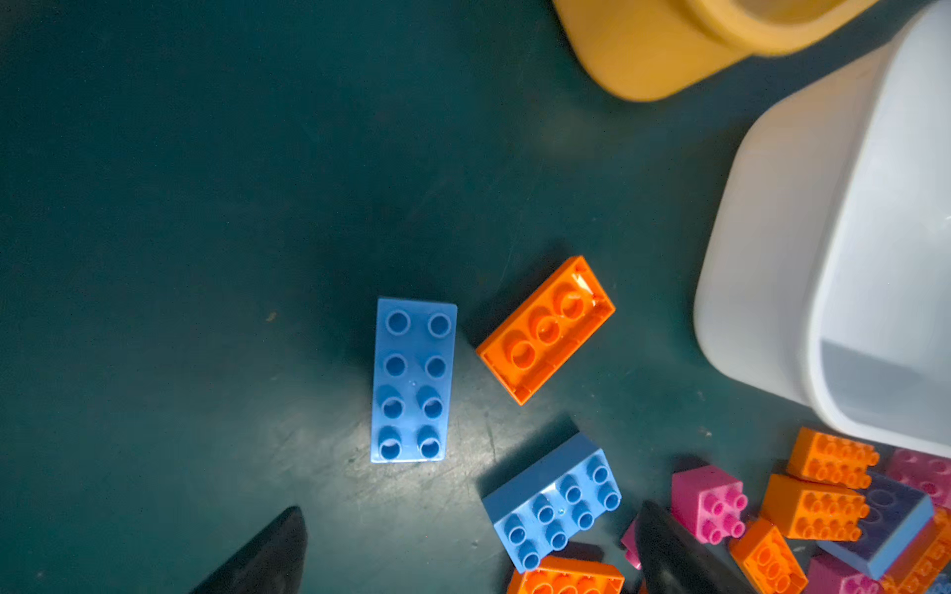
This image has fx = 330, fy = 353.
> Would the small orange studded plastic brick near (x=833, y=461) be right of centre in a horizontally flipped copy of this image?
No
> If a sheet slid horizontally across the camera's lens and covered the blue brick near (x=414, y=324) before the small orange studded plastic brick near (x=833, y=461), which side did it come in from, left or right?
Left
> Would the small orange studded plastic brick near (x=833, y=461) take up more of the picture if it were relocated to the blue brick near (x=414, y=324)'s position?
Yes
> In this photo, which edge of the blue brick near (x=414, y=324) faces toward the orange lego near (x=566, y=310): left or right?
Right
